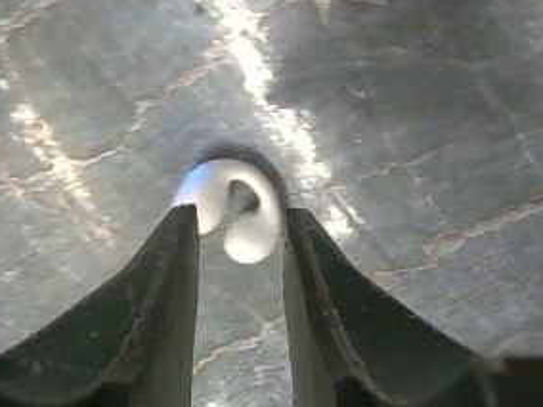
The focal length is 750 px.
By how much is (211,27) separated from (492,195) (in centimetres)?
7.6

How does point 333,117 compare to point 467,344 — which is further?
point 467,344

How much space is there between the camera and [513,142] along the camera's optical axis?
0.548 feet

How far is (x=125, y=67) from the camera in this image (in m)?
0.181

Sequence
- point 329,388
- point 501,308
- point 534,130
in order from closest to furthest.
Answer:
point 329,388 < point 534,130 < point 501,308

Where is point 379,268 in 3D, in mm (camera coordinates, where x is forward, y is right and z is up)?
(192, 27, -16)

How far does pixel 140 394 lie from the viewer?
0.248ft

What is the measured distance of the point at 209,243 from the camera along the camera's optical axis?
201mm

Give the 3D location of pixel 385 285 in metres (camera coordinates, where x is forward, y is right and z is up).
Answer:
(0.194, 0.029, -0.020)

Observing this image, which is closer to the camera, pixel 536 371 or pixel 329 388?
pixel 536 371

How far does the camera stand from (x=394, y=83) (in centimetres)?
16.6

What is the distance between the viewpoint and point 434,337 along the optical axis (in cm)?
8.6

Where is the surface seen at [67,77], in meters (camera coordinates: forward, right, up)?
(0.186, -0.052, 0.032)

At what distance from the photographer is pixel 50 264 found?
0.219m

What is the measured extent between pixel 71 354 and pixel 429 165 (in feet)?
0.373

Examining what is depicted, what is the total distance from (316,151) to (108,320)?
0.098 meters

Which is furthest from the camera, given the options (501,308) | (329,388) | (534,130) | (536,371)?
(501,308)

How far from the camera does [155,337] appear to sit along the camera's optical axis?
0.088 m

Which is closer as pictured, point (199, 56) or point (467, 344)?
point (199, 56)

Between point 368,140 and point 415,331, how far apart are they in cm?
9.3

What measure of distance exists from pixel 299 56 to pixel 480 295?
75mm

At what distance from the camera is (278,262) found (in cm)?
19.9
